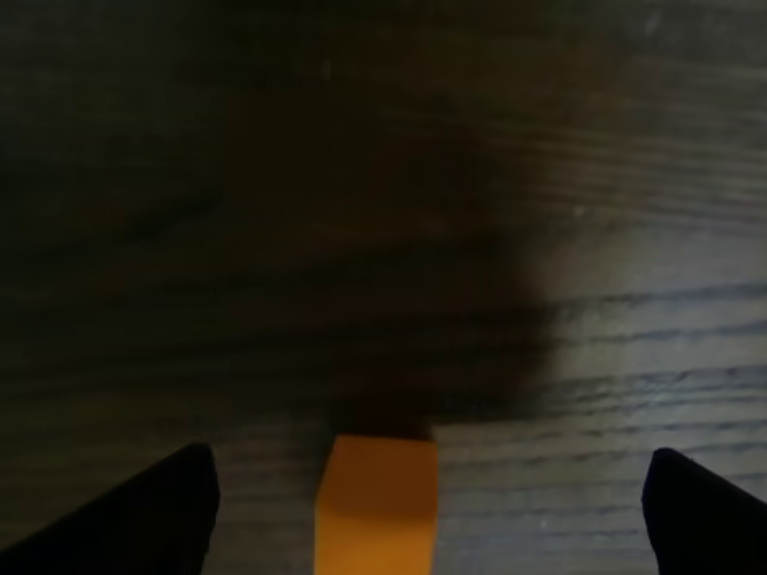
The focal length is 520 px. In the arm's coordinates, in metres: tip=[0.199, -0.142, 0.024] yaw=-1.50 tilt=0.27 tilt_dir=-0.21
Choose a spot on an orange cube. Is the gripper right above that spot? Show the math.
Orange cube: at (379, 503)
Going straight down, the gripper lands at: (422, 400)
Error right in the picture ≈ -0.009 m
Error up in the picture ≈ -0.011 m
Picture right, in the arm's axes = (cos(yaw), sin(yaw)) = (cos(-1.50), sin(-1.50)) = (0.071, -0.997)
Picture up, in the arm's axes = (-sin(yaw), cos(yaw)) = (0.997, 0.071)
Move = error right · picture right + error up · picture up = -0.009 · (0.071, -0.997) + (-0.011) · (0.997, 0.071) = (-0.012, 0.008) m
Goal = tip + move = (0.199, -0.142) + (-0.012, 0.008) = (0.187, -0.134) m
Distance to move = √((-0.012)² + 0.008²) = 0.014 m
Lined up (within 0.02 m)? 0.014 < 0.02, so yes
